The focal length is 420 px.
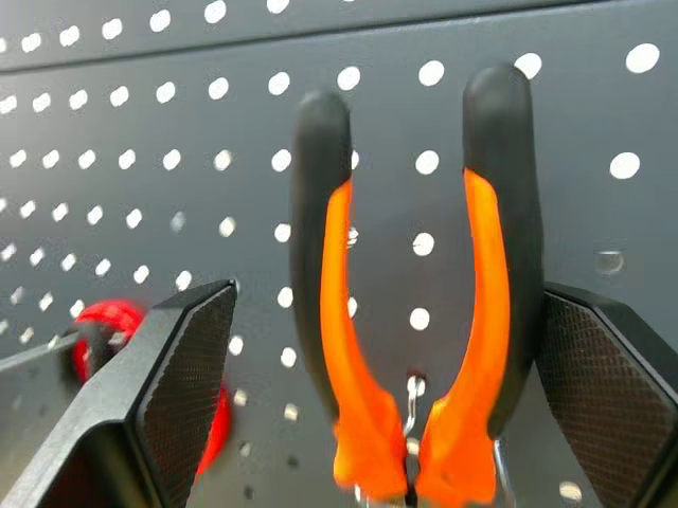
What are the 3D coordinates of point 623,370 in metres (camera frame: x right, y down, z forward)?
(0.045, 0.018, 0.064)

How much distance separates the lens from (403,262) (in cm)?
13.1

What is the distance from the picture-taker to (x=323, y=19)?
0.439ft

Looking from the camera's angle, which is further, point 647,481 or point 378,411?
point 378,411

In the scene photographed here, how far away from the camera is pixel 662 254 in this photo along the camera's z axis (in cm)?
10.9

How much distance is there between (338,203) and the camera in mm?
73

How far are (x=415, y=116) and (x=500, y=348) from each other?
7.7cm

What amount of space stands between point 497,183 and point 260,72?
0.10m

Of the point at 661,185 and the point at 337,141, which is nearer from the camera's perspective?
the point at 337,141

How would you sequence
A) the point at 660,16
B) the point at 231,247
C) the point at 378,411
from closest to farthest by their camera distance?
the point at 378,411, the point at 660,16, the point at 231,247

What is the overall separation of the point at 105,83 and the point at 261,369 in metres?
0.13

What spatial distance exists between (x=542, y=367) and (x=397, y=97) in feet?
0.28

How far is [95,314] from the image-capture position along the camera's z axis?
171mm

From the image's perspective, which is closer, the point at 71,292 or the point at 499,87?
the point at 499,87

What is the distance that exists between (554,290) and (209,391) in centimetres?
7.1

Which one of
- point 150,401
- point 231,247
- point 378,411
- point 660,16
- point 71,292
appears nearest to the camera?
point 150,401

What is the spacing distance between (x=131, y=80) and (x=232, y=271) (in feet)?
0.28

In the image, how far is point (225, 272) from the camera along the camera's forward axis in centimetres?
15.7

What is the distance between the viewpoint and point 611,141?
0.362 ft

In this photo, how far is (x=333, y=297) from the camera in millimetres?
76

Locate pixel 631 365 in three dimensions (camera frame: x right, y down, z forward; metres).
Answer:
(0.045, 0.017, 0.062)

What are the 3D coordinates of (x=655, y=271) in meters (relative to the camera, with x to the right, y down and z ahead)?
(0.086, 0.005, 0.110)

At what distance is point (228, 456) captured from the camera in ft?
0.57
